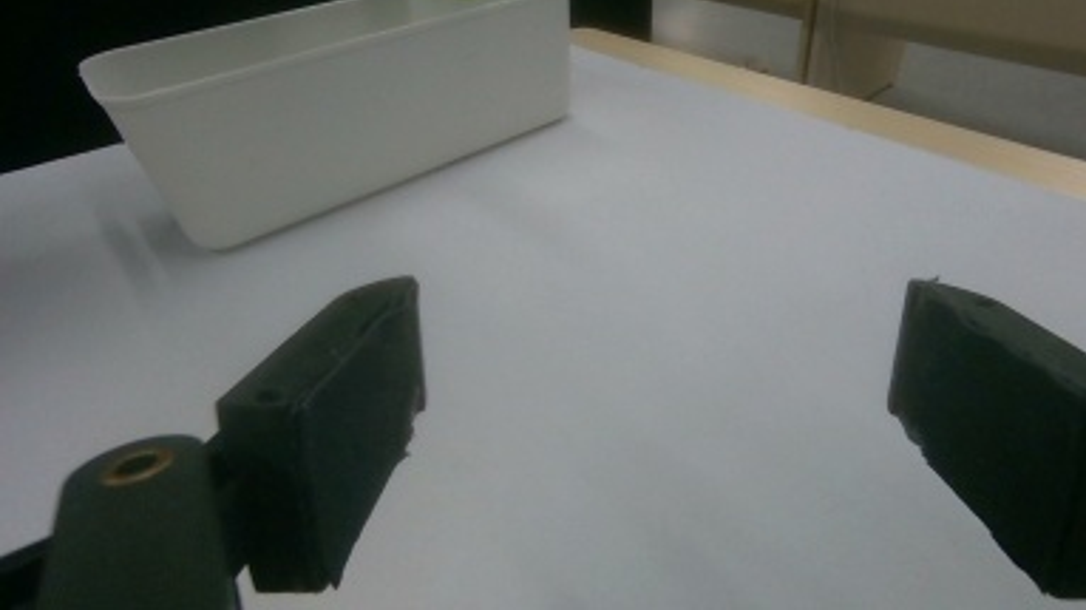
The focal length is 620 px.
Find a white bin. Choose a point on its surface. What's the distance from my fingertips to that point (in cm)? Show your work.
Where the fingertips would meet: pixel (648, 305), depth ≈ 11.2 cm
White bin: pixel (282, 112), depth ≈ 32.6 cm
Ahead = object depth − fingertip depth = 32.6 − 11.2 = 21.4 cm
Right of the fingertips ≈ -17.7 cm
Down from the fingertips ≈ -9.0 cm
Distance = √(ahead² + right² + down²) = √(21.4² + (-17.7)² + (-9.0)²) = 29.2 cm
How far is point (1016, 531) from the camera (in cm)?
7.7
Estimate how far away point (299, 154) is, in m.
0.34
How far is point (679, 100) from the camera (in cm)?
48.1
